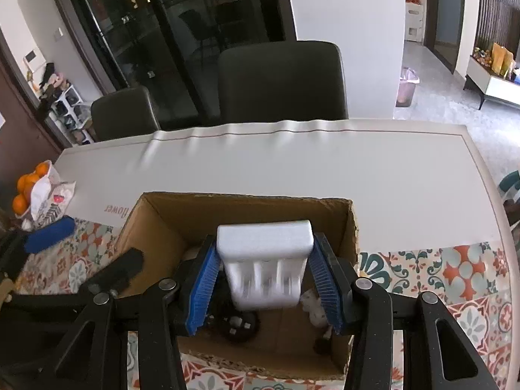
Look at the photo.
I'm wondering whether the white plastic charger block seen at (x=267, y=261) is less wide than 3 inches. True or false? true
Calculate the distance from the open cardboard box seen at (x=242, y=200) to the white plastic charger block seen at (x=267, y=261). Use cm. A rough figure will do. Roughly 11 centimeters.
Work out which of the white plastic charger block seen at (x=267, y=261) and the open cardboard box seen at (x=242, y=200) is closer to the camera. It looks like the white plastic charger block is nearer.
